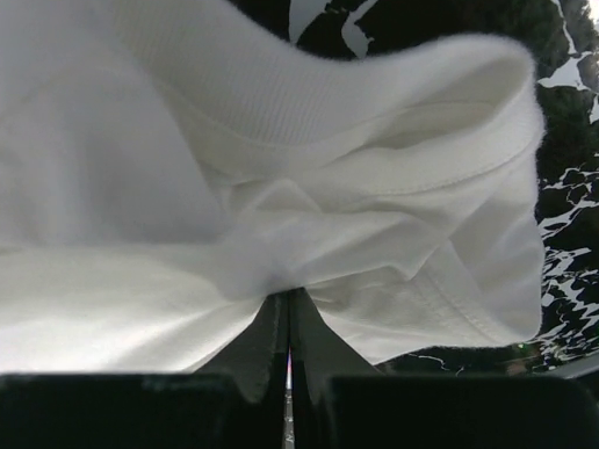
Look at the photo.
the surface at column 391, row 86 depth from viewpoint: 3.9 inches
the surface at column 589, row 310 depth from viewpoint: 9.3 inches
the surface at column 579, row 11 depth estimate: 3.6 inches
